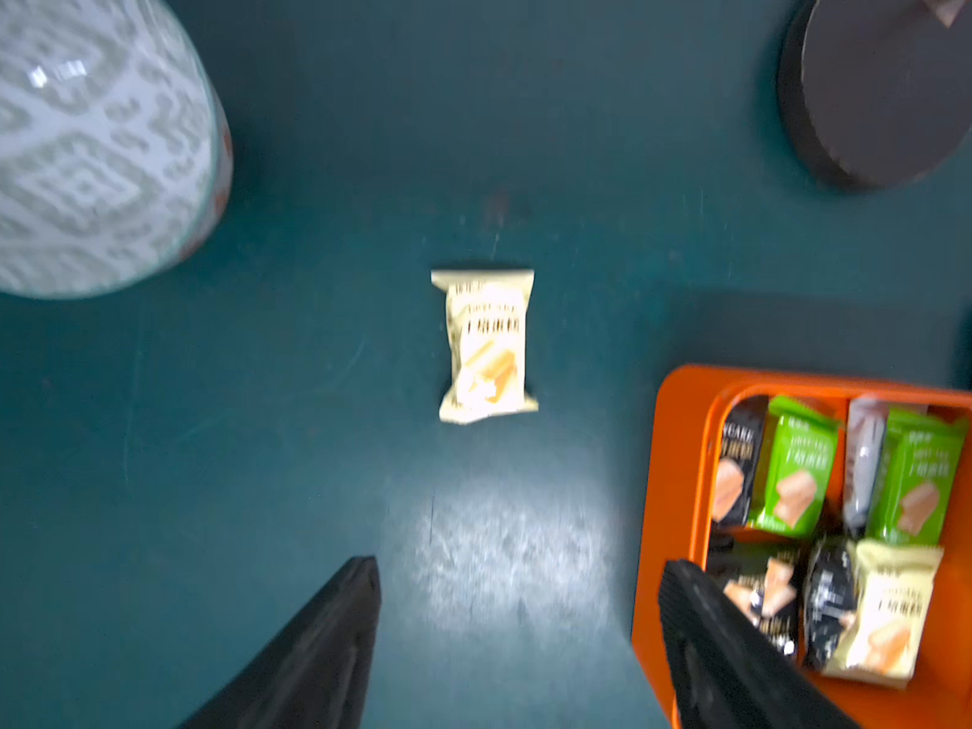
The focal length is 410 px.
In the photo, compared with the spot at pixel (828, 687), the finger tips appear higher.
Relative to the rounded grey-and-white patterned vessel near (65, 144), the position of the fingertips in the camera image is lower.
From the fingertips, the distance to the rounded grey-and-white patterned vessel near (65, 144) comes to 20 centimetres.
